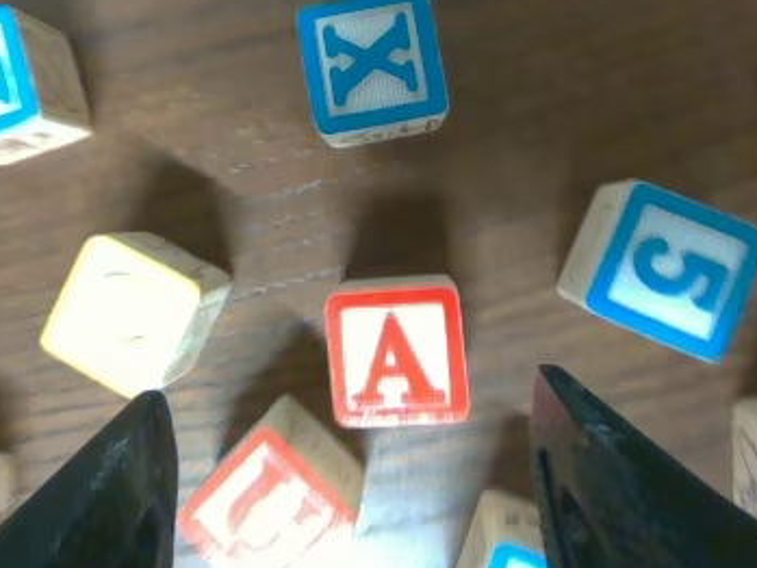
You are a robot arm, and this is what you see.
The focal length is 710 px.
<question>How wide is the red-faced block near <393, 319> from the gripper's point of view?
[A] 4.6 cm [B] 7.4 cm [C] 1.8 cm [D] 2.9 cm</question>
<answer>D</answer>
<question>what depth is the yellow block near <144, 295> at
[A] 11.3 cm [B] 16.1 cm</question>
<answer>B</answer>
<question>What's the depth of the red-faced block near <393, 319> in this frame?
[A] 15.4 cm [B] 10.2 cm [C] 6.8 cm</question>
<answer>A</answer>
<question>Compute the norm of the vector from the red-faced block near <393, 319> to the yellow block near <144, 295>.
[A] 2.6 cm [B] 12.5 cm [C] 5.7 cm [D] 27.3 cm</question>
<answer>C</answer>
